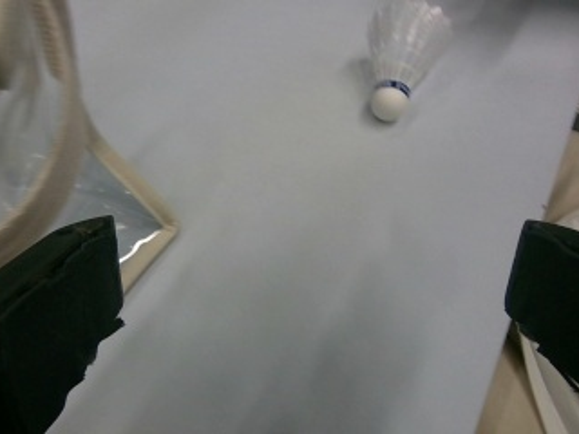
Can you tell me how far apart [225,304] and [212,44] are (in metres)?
0.25

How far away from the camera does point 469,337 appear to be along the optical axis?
209mm

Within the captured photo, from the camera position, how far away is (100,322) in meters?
0.08

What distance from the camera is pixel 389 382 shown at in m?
0.20

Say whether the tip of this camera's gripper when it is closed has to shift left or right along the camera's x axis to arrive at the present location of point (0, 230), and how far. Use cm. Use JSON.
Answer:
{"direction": "left", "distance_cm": 6.0}

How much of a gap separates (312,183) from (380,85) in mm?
89

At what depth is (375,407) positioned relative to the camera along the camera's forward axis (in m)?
0.19

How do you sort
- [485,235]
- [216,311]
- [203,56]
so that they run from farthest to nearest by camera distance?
[203,56]
[485,235]
[216,311]

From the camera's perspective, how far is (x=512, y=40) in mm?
348

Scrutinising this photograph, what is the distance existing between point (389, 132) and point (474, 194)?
0.07 meters

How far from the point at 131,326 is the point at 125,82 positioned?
0.21m

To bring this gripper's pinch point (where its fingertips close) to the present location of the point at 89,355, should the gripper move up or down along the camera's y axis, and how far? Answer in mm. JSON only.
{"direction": "down", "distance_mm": 20}

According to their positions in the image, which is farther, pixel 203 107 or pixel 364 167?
pixel 203 107

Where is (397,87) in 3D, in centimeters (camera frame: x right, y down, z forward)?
(7.6, -9.1, 27.9)

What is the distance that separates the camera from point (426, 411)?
190 mm

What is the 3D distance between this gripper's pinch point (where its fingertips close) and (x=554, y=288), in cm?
5.9

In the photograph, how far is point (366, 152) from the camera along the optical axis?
0.917 ft

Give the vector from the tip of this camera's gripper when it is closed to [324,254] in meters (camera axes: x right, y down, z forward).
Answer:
(0.015, 0.015, 0.123)

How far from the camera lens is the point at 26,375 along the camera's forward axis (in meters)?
0.06

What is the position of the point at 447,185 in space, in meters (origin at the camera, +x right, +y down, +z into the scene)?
(0.105, -0.021, 0.264)

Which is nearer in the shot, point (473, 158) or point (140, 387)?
point (140, 387)

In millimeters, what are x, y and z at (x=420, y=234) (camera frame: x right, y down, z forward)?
(80, 11, 243)

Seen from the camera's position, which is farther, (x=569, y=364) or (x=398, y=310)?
(x=398, y=310)

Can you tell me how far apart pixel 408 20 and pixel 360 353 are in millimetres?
232

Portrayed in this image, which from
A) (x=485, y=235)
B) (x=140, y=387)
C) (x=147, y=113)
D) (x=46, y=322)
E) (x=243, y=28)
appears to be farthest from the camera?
(x=243, y=28)

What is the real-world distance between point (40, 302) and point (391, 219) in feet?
0.70

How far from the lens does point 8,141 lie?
289 mm
